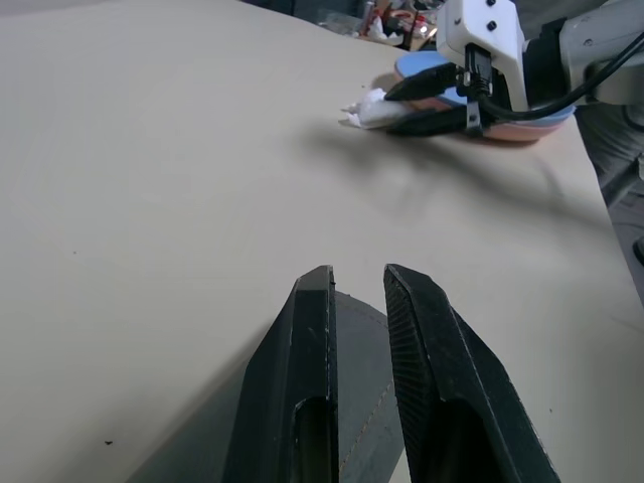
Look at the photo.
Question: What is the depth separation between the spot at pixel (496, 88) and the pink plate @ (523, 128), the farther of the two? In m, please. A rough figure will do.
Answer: ~0.12 m

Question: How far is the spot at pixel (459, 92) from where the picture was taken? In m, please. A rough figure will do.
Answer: ~0.27 m

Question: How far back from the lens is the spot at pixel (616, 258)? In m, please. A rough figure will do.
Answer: ~0.29 m

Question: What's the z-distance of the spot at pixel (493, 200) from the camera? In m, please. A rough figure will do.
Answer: ~0.31 m

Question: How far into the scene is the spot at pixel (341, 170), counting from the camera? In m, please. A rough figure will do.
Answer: ~0.30 m

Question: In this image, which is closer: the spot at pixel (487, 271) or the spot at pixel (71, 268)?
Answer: the spot at pixel (71, 268)

